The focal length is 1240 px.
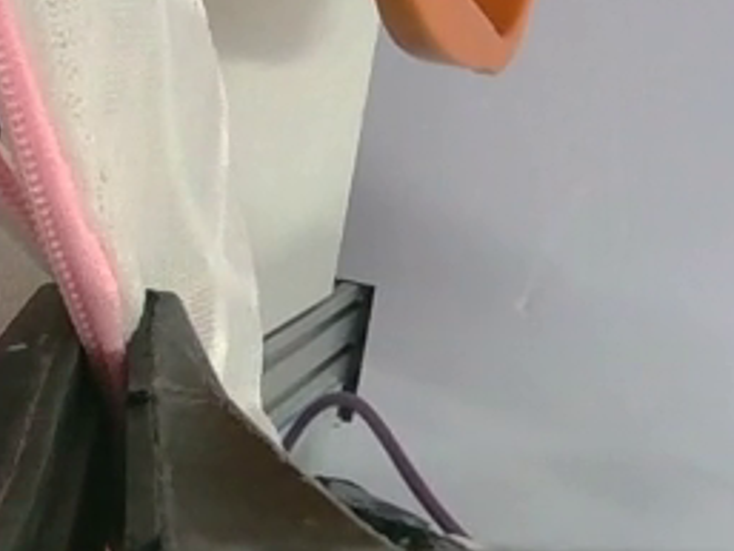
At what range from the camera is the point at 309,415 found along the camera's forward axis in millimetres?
747

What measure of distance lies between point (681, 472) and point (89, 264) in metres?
0.701

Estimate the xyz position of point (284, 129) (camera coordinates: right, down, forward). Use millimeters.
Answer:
(-42, -72, 605)

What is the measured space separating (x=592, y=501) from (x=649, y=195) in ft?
0.627

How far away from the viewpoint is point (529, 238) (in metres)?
0.778

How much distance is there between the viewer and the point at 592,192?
76.1 centimetres

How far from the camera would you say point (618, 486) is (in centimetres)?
79.2

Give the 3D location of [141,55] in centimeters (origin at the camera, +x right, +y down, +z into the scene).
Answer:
(-2.8, -2.7, 14.8)

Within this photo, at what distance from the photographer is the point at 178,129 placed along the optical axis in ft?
0.512

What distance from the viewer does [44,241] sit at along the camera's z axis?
0.388 feet

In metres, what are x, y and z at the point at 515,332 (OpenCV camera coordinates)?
(0.087, 0.033, 0.793)

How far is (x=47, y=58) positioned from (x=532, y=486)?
712 millimetres

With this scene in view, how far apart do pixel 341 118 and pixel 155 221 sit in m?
0.545

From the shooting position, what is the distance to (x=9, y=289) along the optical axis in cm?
14.0

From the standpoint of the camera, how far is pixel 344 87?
0.681m

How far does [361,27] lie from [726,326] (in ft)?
0.893

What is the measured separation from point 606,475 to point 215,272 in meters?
0.661

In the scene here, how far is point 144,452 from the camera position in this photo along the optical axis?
9.3 cm
